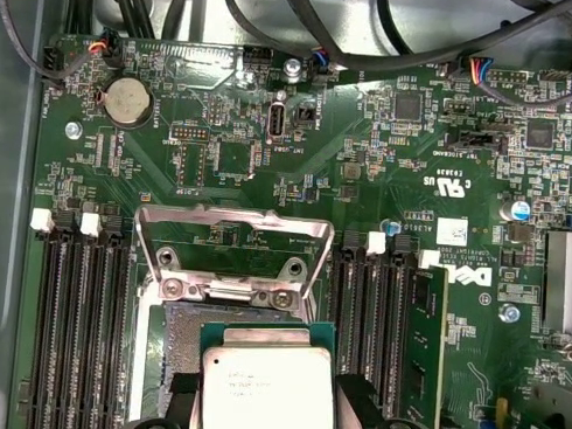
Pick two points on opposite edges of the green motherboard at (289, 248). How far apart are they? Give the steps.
Real span ≈ 22.4 cm
Edge pixels: (28, 248), (546, 248)
Apparent span = 546 − 28 = 518 px
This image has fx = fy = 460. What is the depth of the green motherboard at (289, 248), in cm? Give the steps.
Distance from the camera = focal length × real span ÷ apparent span = 460 × 22.4 ÷ 518 = 19.9 cm
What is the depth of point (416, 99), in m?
0.20
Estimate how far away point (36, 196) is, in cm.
20.4
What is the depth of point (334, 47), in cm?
17.9
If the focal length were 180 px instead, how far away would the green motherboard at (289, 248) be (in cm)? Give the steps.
Distance from the camera = focal length × real span ÷ apparent span = 180 × 22.4 ÷ 518 = 7.8 cm
